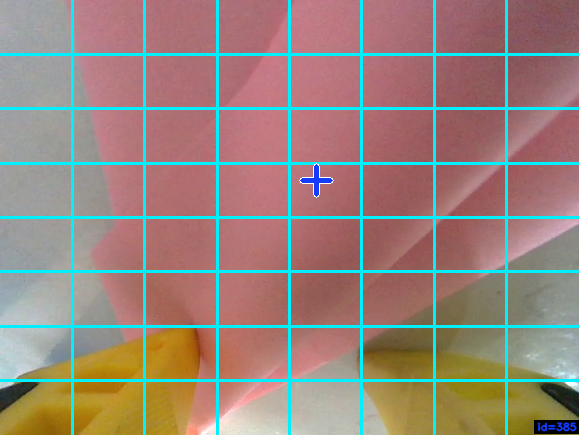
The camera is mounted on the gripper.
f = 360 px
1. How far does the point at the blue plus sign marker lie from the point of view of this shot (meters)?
0.054 m.
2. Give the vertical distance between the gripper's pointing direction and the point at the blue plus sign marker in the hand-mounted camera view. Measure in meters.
0.053 m up.
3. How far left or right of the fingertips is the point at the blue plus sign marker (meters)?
0.003 m right.
